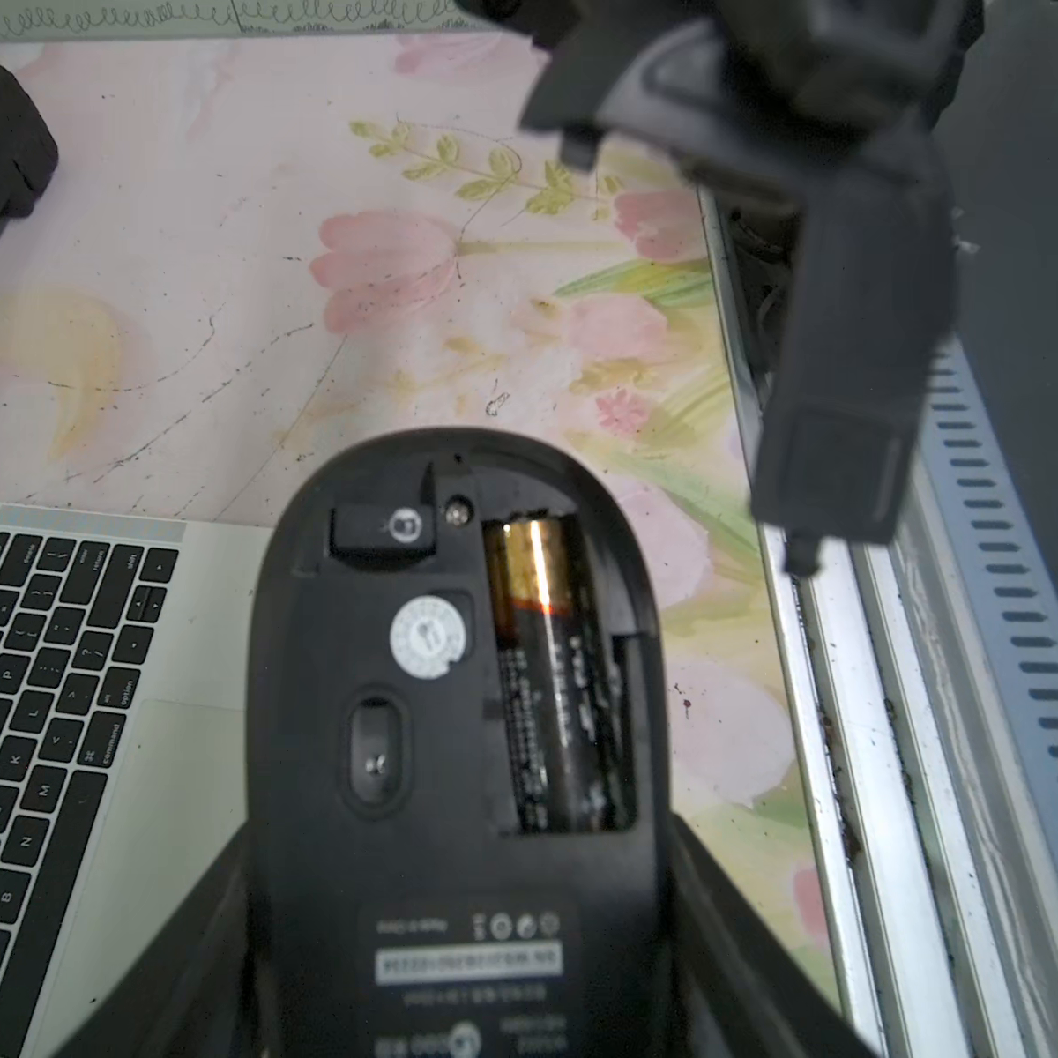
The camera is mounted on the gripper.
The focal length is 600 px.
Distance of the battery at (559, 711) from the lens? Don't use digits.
eight centimetres
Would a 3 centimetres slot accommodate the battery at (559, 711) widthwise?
yes
